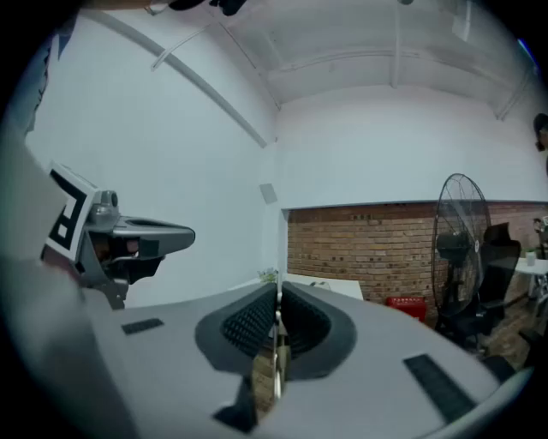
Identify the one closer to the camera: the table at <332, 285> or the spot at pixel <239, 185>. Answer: The table at <332, 285>.
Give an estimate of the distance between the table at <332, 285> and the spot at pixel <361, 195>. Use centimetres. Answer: 83.5 centimetres.
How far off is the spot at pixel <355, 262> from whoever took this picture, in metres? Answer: 1.143 metres.
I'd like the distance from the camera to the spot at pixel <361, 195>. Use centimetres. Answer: 107.6 centimetres.
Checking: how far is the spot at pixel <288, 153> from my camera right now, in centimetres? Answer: 148.7 centimetres.
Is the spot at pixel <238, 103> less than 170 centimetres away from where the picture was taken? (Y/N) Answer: Y.
